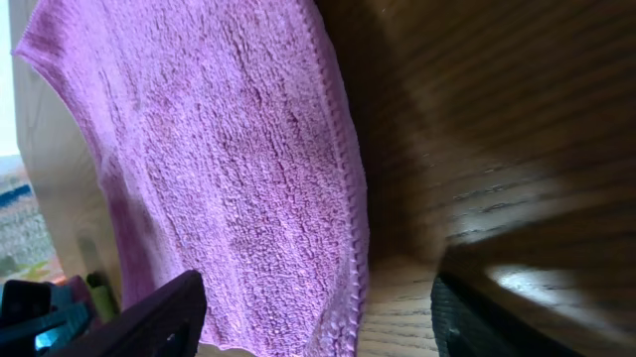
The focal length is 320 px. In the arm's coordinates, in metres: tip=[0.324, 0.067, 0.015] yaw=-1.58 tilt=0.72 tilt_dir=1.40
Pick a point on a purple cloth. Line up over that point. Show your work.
Purple cloth: pixel (195, 80)
Where the gripper would land: (355, 264)
Error right in the image ≈ -0.096 m
Error up in the image ≈ 0.057 m
Image right, in the arm's axes = (cos(yaw), sin(yaw)) = (cos(-1.58), sin(-1.58)) = (-0.009, -1.000)
Image up, in the arm's axes = (-sin(yaw), cos(yaw)) = (1.000, -0.009)
Move = error right · image right + error up · image up = -0.096 · (-0.009, -1.000) + 0.057 · (1.000, -0.009) = (0.058, 0.095) m
New position = tip + move = (0.324, 0.067) + (0.058, 0.095) = (0.382, 0.162) m
Distance to move = √(0.058² + 0.095²) = 0.111 m
Lined up before moving (within 0.02 m)? 0.111 ≥ 0.02, so no
